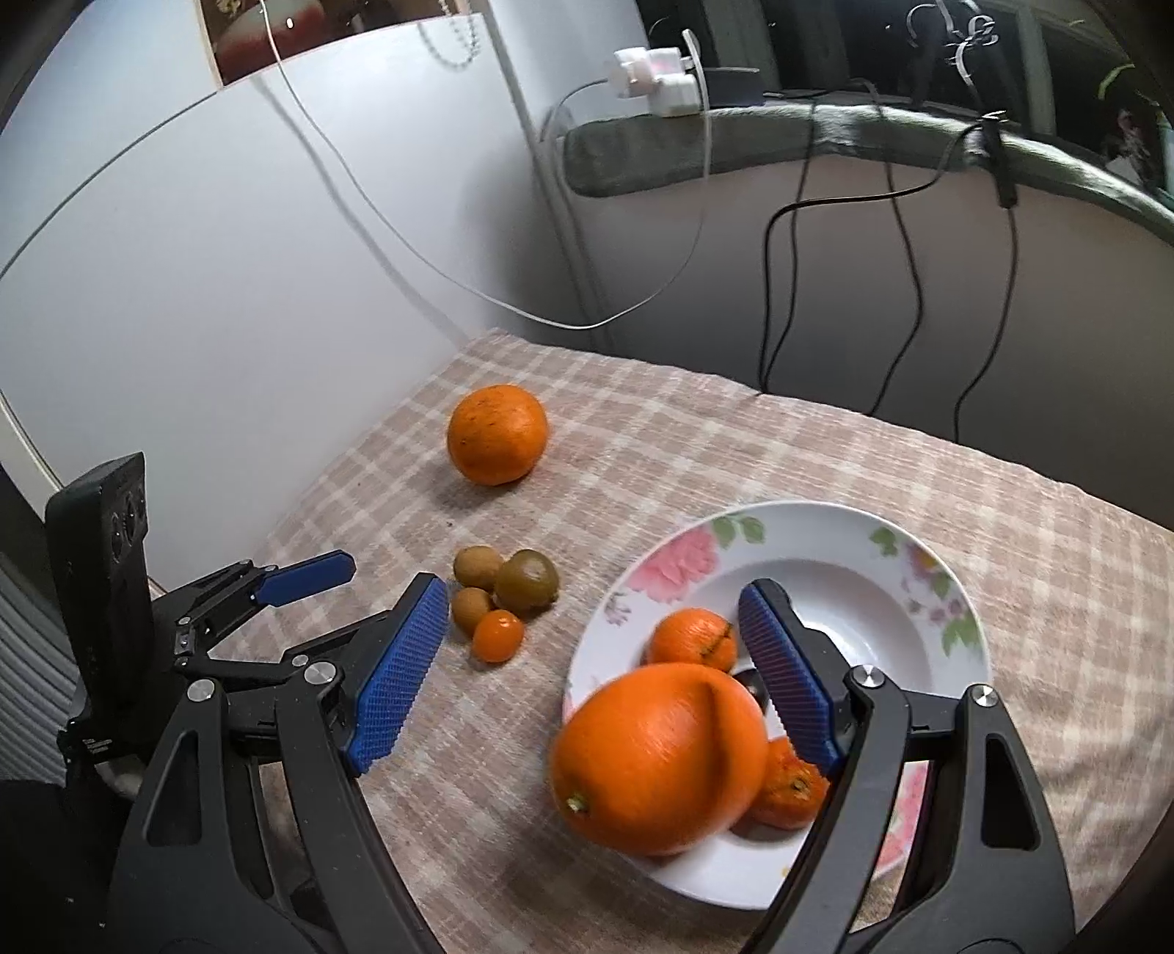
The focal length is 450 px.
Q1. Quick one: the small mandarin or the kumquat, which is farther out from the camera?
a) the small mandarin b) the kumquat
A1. b) the kumquat

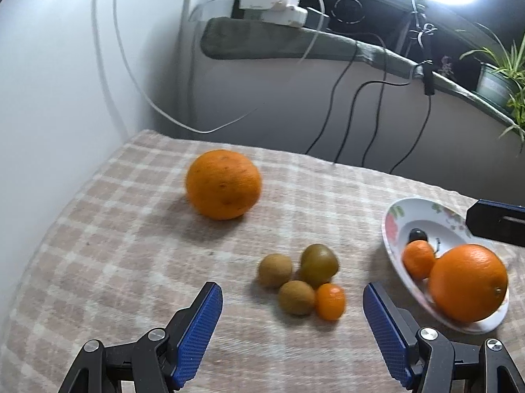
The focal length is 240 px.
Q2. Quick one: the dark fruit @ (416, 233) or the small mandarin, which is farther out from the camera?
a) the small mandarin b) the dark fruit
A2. b) the dark fruit

